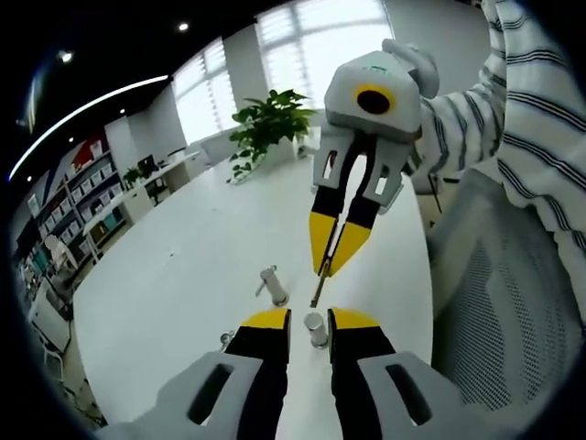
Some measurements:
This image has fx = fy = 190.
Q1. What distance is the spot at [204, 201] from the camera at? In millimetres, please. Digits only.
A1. 687

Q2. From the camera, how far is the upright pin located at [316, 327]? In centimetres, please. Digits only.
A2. 17.5

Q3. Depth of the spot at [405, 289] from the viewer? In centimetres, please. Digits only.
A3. 25.3

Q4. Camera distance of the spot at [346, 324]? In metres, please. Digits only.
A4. 0.087

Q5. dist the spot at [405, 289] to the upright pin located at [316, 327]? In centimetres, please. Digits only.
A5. 15.8

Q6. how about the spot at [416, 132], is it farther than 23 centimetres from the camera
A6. no

